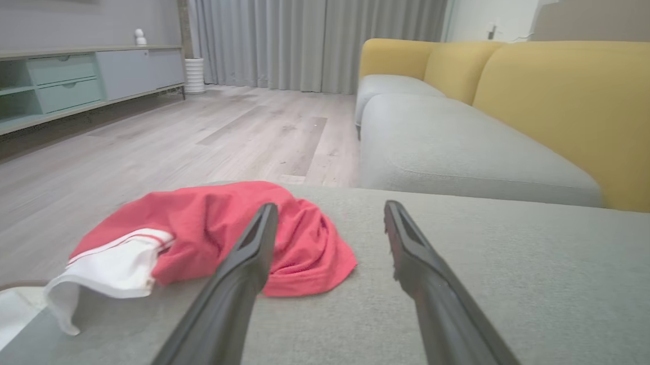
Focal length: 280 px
[INFO] cabinet pixel: [64, 79]
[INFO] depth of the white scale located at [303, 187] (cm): Not in the image
[INFO] viewer distance to the spot at [139, 109] (cm): 233
[INFO] curtains (x, y): [318, 27]
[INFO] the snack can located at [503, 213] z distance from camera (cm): Not in frame
